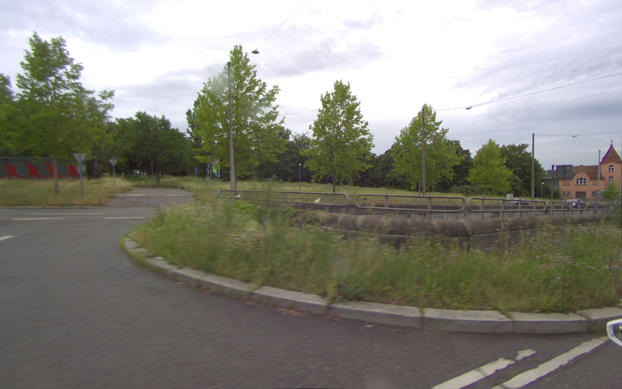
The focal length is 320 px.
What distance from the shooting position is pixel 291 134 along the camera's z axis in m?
72.3

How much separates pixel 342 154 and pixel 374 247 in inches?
1205

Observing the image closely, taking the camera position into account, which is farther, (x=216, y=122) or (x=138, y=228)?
(x=216, y=122)

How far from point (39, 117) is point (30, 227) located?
52.7 feet

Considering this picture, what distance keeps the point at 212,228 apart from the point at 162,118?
58.2m

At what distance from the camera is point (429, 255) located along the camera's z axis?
486 cm

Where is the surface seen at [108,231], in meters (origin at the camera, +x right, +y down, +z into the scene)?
(-6.24, 1.02, 9.68)

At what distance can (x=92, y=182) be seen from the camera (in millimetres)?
34527

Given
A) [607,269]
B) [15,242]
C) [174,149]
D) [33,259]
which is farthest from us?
[174,149]

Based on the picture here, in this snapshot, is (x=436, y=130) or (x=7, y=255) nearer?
(x=7, y=255)

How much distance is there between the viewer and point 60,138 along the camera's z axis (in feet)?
87.6

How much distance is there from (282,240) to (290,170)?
2382 inches

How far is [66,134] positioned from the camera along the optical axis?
25699 mm

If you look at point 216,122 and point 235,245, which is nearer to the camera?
point 235,245

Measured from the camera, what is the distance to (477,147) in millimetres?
53424

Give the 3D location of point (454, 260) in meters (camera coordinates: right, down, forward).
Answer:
(1.92, 0.83, 4.33)

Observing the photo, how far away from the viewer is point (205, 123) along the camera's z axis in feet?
99.5

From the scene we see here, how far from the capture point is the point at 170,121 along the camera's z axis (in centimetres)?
5755

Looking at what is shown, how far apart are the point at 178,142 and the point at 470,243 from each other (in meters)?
58.9

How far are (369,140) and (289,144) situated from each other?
104ft

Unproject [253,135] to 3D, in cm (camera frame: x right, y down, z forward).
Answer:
(-526, -518, 2824)

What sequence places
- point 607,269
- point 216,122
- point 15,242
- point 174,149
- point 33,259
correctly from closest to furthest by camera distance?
1. point 607,269
2. point 33,259
3. point 15,242
4. point 216,122
5. point 174,149

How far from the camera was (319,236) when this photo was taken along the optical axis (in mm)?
5691
